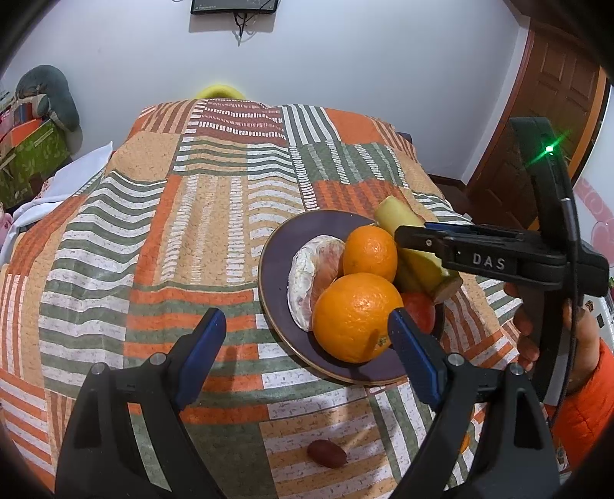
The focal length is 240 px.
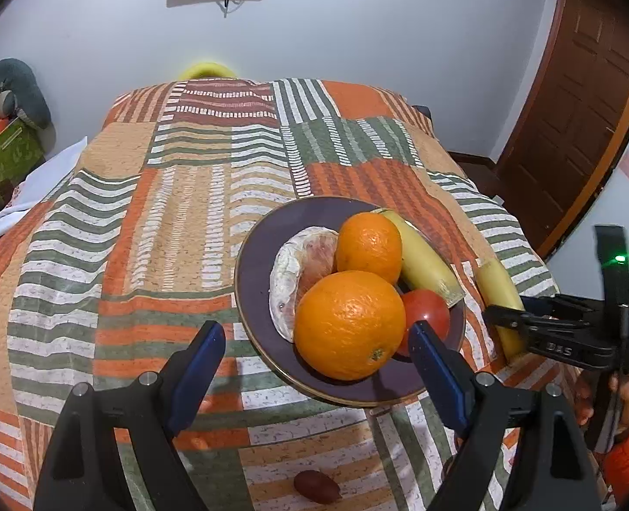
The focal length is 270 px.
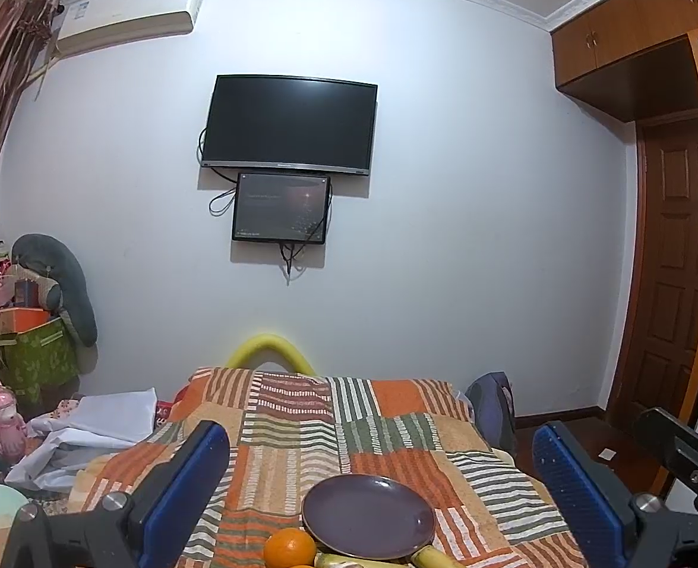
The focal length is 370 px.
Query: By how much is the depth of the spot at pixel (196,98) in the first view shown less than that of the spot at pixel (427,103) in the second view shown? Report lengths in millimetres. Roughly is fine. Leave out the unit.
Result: 397
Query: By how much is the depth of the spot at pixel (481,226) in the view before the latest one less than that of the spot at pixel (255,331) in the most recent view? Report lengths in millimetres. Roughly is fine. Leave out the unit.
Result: 1292
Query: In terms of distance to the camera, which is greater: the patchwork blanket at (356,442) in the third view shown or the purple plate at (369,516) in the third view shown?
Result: patchwork blanket
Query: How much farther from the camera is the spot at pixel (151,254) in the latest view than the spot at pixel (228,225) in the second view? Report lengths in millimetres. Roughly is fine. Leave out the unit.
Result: 1245
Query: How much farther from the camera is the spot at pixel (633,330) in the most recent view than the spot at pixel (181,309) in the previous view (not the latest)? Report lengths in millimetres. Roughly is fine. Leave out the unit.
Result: 1564
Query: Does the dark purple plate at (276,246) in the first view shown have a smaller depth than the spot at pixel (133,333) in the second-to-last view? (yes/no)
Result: No.
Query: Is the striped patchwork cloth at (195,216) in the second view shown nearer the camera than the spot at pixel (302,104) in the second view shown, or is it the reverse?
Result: striped patchwork cloth at (195,216) in the second view shown
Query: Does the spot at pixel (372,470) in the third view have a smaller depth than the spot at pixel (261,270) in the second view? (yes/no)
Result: No.
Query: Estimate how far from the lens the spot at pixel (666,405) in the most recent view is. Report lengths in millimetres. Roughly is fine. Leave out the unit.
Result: 1389
